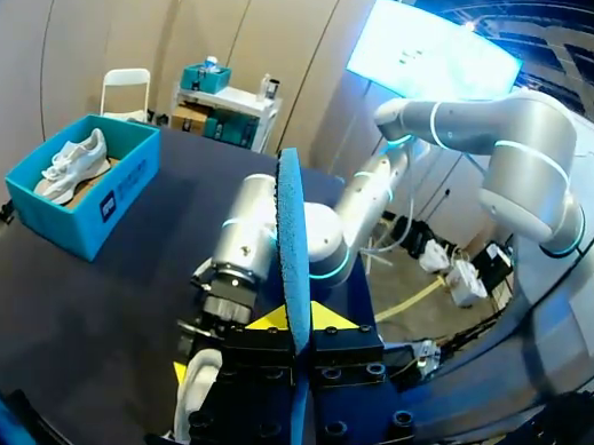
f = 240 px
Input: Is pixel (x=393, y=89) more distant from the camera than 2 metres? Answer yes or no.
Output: no
